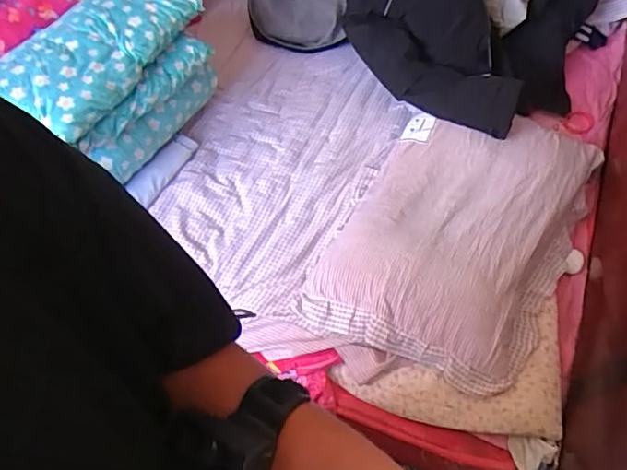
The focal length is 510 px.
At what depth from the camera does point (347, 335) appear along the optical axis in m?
0.960

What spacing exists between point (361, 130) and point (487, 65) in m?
0.337

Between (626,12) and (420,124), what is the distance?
67.8cm

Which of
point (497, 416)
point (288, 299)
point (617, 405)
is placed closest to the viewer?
point (617, 405)

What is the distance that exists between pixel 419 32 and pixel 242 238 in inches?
24.86

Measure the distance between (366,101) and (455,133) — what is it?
276 mm

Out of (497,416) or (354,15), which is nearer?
(497,416)

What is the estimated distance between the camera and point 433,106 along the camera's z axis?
1.191m

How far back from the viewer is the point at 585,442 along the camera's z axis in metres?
0.804

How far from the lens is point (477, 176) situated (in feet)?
3.578

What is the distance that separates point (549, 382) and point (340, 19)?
98.6 cm

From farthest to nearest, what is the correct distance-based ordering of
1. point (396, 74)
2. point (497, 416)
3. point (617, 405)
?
point (396, 74)
point (497, 416)
point (617, 405)

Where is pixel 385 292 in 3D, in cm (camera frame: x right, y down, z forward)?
(13.2, 10.5, 93.7)

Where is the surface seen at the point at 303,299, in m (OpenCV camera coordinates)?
(-0.019, 0.127, 1.007)

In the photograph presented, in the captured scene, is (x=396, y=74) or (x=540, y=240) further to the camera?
(x=396, y=74)

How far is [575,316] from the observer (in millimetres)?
1010

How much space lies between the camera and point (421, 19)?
117.4 cm

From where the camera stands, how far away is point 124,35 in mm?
1068

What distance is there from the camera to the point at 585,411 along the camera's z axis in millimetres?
831

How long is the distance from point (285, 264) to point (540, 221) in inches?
20.72

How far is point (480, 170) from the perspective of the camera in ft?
3.595

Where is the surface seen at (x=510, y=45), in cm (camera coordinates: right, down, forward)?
(50.3, -48.4, 131.3)

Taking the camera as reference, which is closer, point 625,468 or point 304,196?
point 625,468
